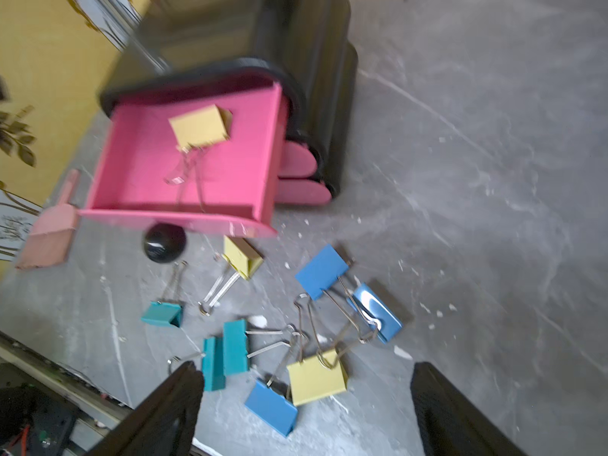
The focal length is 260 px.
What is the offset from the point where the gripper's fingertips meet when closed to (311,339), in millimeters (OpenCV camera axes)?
(9, 59, 176)

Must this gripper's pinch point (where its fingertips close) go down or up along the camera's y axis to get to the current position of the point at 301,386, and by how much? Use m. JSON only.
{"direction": "down", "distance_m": 0.086}

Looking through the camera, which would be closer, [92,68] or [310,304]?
[310,304]

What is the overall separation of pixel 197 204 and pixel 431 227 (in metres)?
0.234

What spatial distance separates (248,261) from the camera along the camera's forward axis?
0.316m

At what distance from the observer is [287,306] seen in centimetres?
29.2

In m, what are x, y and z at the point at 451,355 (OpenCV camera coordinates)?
(0.132, 0.107, 0.230)

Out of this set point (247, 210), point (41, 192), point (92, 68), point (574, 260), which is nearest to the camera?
point (247, 210)

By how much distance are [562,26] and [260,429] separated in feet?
1.821

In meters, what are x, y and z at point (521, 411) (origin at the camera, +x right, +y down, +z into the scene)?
(0.172, 0.136, 0.203)

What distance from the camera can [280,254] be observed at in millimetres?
318

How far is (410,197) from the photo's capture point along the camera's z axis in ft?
0.966

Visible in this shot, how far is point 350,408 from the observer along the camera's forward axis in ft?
0.783

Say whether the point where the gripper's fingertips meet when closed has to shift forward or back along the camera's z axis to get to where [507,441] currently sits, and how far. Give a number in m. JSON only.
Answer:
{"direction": "back", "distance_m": 0.034}

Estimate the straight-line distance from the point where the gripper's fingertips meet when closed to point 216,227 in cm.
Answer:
11.2

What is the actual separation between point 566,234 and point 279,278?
0.284 metres

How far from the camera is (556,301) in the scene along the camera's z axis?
0.726ft

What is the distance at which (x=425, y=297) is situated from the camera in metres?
0.253

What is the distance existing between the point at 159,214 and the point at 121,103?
121mm

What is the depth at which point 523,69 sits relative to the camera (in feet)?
1.016

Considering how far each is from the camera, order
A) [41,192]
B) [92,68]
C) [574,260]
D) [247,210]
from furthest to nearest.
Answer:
[92,68]
[41,192]
[574,260]
[247,210]

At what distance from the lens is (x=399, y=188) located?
0.991 ft

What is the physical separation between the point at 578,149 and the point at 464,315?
0.649ft

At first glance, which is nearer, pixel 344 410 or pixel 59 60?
pixel 344 410

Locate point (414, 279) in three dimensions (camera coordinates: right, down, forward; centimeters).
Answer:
(11.2, 4.9, 26.2)

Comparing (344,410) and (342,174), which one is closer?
(344,410)

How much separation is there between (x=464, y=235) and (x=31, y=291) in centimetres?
66.9
